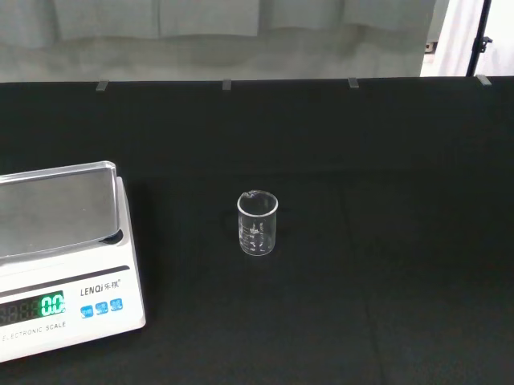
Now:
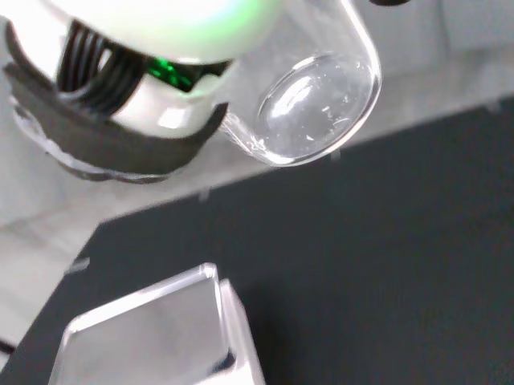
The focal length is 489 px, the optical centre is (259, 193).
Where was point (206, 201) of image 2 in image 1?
[103, 93]
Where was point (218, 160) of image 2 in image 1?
[117, 53]
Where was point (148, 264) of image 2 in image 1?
[42, 138]
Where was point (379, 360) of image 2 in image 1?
[220, 252]
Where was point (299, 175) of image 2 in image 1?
[193, 97]
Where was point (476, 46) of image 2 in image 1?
[361, 26]
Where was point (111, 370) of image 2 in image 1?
[19, 221]
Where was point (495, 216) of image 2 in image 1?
[322, 174]
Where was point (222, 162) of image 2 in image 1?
[120, 55]
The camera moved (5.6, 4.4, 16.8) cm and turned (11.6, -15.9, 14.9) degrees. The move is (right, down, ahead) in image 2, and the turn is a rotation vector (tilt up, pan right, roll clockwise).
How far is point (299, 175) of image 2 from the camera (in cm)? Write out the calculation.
Same point in image 1: (193, 97)
Lens distortion: small
With the camera's turn undone = (193, 97) rotated by (-11.6, 15.9, -14.9) degrees = (319, 199)
Disparity in y = 199 - 175 = 24 px
Pixels from centre = 199 - 193 = 6 px
Depth = (focal length * move down - pixels from centre * move ahead) / disparity = (489 * 4.4 - 6 * 16.8) / 24 = (2151.6 - 100.8) / 24 = 2050.8 / 24 = 85.5 cm
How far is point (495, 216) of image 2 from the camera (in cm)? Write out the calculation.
Same point in image 1: (322, 174)
Lens distortion: small
With the camera's turn undone = (322, 174) rotated by (-11.6, 15.9, -14.9) degrees = (475, 240)
Disparity in y = 240 - 216 = 24 px
Pixels from centre = 240 - 193 = 47 px
Depth = (focal length * move down - pixels from centre * move ahead) / disparity = (489 * 4.4 - 47 * 16.8) / 24 = (2151.6 - 789.6) / 24 = 1362 / 24 = 56.8 cm
